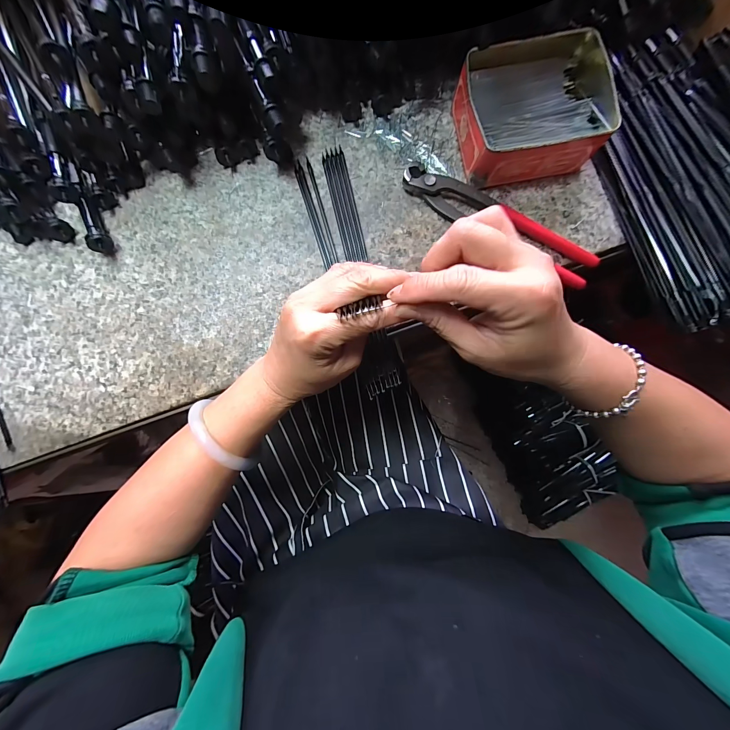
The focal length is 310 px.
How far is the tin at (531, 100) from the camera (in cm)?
28.2
